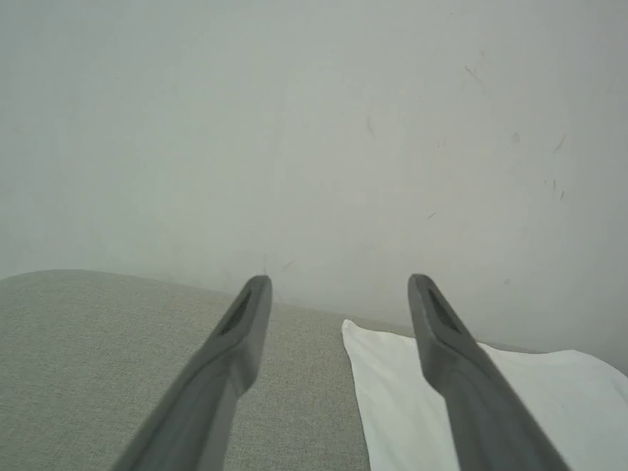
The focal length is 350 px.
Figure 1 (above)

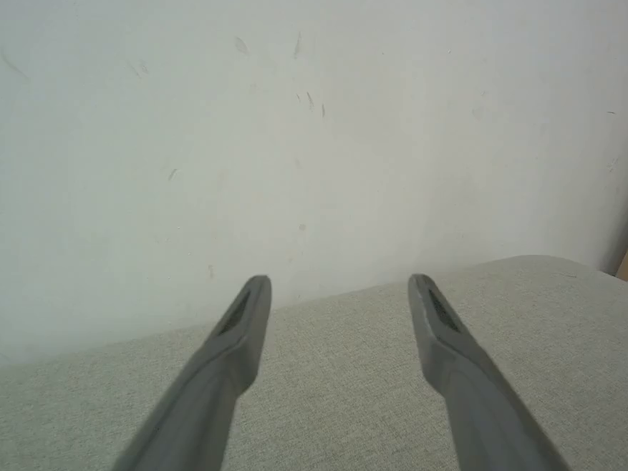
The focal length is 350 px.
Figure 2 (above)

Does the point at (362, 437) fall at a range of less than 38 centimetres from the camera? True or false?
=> true
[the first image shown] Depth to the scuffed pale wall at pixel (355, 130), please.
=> Around 49.1 centimetres.
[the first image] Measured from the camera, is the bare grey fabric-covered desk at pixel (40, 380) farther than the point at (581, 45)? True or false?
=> false
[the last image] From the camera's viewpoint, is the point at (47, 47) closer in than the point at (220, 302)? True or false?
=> true
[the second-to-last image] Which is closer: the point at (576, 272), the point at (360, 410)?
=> That's the point at (360, 410).
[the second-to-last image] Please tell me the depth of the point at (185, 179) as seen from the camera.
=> The point at (185, 179) sits about 55.2 centimetres away.
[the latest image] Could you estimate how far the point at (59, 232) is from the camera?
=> That's 39.6 centimetres.
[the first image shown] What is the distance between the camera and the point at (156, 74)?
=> I'd say 49.8 centimetres.
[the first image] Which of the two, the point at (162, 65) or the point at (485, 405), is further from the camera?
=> The point at (162, 65) sits farther back.
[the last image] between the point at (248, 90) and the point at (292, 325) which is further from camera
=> the point at (248, 90)
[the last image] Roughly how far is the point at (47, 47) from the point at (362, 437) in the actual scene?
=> Around 41.8 centimetres.
